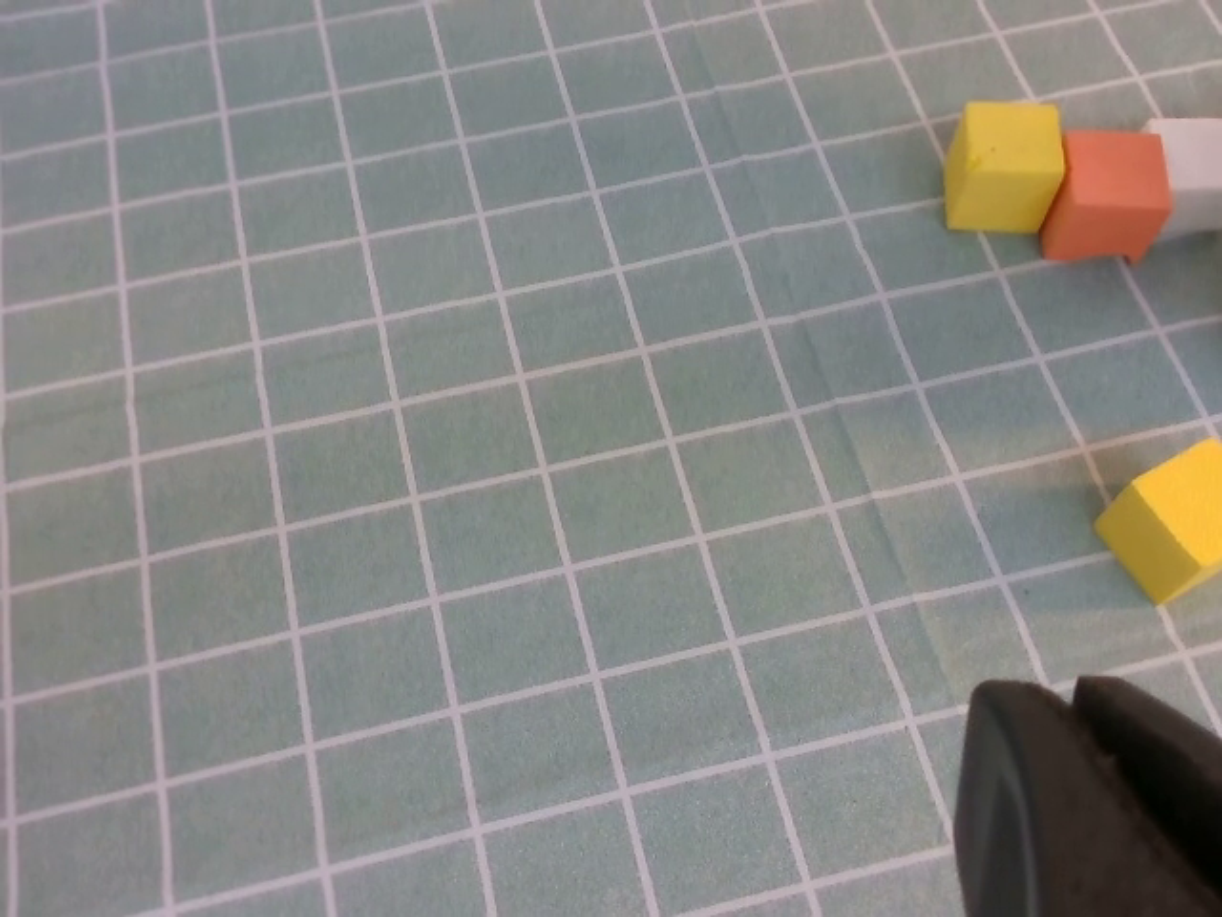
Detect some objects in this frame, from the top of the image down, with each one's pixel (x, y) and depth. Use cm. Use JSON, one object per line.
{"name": "yellow cube", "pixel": [1005, 167], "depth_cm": 43.6}
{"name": "red cube", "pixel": [1114, 197], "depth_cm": 42.9}
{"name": "yellow cube", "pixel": [1165, 528], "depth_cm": 37.2}

